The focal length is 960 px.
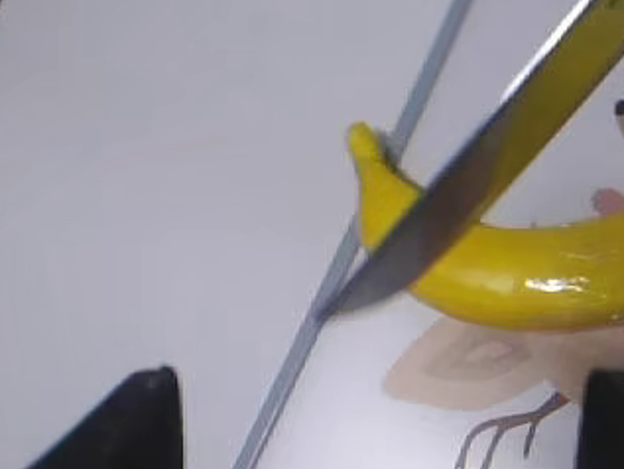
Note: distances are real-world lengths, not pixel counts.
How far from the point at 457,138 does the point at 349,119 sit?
0.154ft

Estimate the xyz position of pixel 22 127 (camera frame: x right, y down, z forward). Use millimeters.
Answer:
(-129, -48, 439)

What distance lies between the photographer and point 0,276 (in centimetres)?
42.7

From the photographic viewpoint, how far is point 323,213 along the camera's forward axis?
38.7 centimetres

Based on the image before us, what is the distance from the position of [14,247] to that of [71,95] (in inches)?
2.80

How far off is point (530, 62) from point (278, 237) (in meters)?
0.122

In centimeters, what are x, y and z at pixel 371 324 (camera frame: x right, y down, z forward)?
(2.3, 3.4, 36.8)

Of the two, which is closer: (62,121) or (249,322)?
(249,322)

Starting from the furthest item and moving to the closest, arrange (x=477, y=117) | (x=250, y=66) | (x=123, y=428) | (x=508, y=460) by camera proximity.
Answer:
(x=250, y=66) > (x=477, y=117) > (x=508, y=460) > (x=123, y=428)

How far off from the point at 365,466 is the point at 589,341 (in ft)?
0.305

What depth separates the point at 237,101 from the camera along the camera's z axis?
1.342 feet

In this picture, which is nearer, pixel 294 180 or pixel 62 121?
pixel 294 180

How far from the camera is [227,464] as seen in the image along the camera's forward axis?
1.237ft

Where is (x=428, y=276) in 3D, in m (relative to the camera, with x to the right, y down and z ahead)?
(0.041, 0.015, 0.337)

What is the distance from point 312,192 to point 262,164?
25 mm

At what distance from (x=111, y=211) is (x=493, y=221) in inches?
6.42

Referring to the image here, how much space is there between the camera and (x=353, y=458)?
1.179 feet

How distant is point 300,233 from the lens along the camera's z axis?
1.274 ft

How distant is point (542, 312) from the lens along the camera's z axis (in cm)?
32.4

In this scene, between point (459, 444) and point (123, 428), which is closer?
point (123, 428)

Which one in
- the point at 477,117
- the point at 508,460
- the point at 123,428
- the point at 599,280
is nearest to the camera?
the point at 123,428

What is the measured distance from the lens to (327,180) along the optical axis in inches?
15.33

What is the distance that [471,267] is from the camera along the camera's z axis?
329 millimetres
